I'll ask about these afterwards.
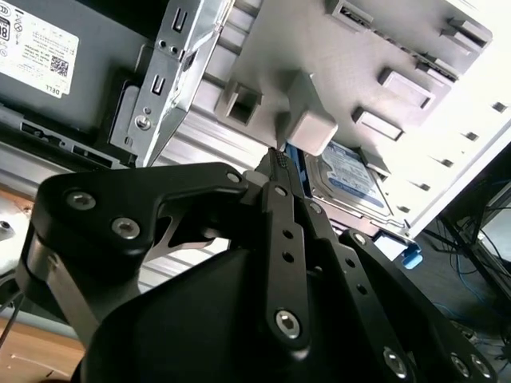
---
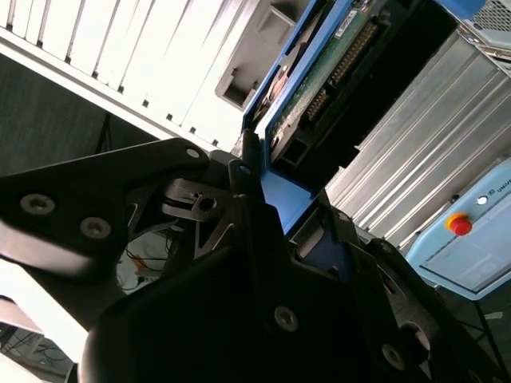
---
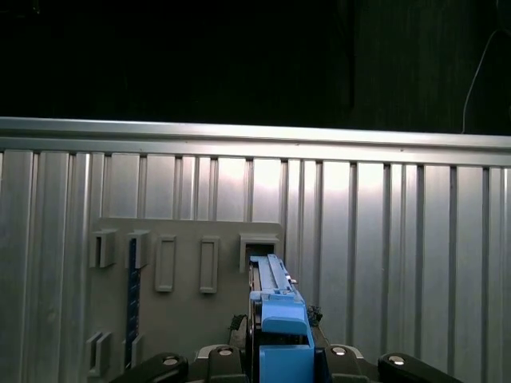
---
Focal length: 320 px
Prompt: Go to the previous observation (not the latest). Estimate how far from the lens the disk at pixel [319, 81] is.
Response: approx. 4.7 in

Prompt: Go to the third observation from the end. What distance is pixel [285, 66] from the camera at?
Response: approx. 13.0 in

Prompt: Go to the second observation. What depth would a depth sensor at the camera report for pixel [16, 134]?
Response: approx. 54.4 in

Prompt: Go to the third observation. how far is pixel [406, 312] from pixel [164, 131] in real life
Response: approx. 13.4 in

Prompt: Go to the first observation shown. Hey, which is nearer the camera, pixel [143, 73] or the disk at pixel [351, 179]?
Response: pixel [143, 73]

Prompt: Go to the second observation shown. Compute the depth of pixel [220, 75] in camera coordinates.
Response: approx. 17.7 in

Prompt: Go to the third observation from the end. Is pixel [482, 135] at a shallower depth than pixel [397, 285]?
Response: no

